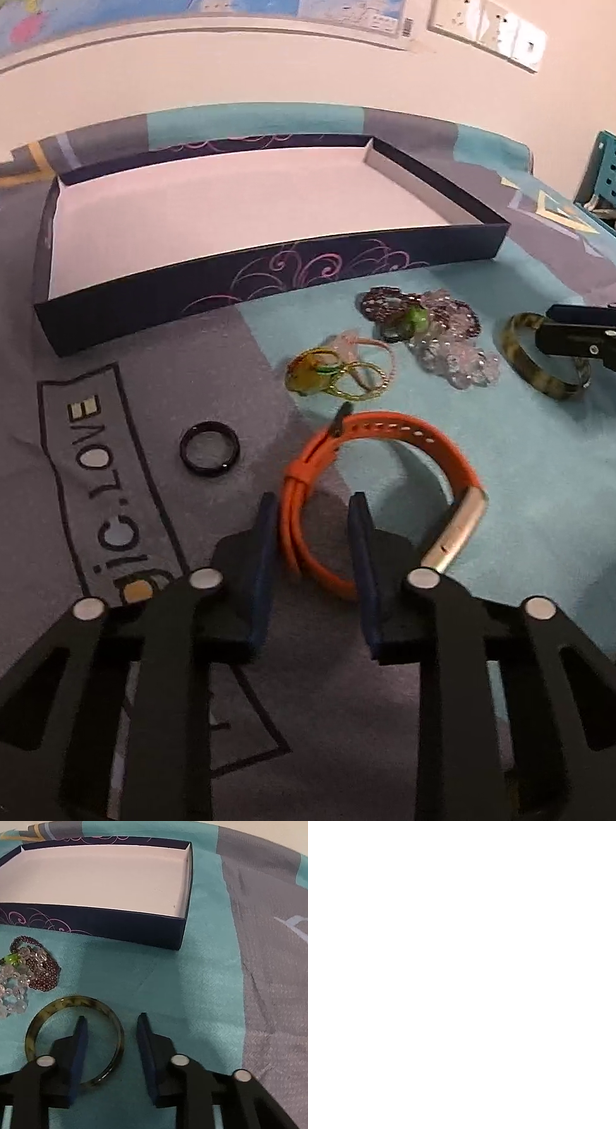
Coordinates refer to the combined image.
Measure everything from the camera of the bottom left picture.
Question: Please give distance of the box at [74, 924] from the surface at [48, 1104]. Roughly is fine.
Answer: 14 cm

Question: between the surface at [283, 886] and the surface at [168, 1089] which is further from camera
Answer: the surface at [283, 886]

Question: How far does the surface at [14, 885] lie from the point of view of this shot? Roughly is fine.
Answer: 23 cm

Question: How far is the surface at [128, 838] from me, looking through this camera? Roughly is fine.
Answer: 26 cm

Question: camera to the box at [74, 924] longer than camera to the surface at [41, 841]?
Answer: no

